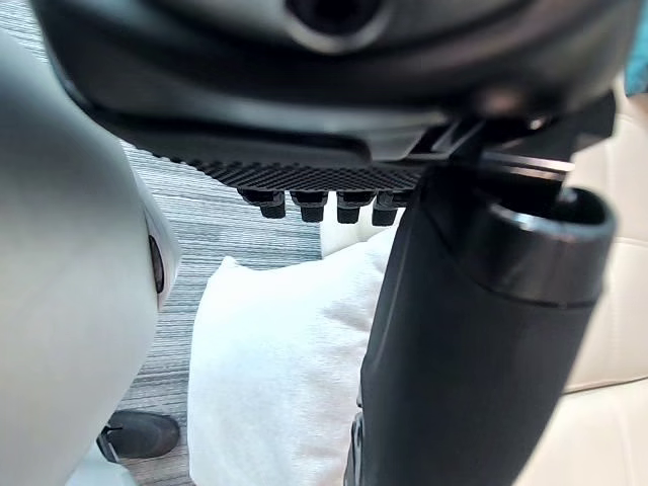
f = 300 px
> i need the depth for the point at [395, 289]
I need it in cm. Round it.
6 cm
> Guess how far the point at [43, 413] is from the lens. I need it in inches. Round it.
5 in
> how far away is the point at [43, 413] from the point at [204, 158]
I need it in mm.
144 mm
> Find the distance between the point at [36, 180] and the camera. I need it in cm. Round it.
12 cm
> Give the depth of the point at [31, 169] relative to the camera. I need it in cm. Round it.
12 cm
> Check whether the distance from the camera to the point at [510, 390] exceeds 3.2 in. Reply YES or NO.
NO
